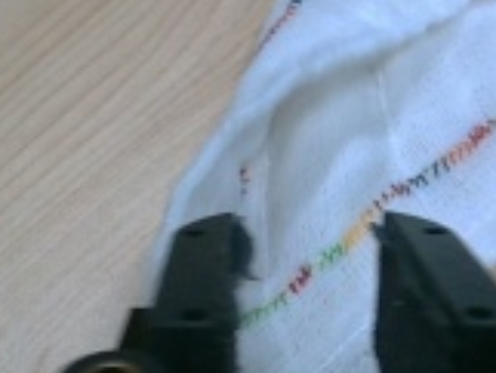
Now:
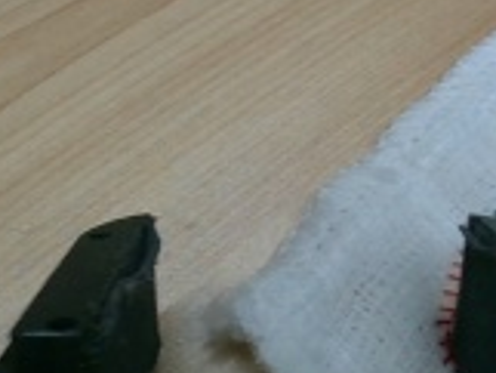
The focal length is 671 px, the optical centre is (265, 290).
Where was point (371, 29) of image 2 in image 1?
out of view
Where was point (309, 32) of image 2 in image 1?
out of view
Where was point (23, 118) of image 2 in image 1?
out of view
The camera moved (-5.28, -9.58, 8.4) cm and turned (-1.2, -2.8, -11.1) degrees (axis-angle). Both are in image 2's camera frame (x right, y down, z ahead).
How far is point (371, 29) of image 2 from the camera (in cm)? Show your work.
Same point in image 1: out of view, so can't triangulate
Estimated depth ≈ 14.3 cm
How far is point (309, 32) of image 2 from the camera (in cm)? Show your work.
Same point in image 1: out of view, so can't triangulate
Estimated depth ≈ 14.2 cm
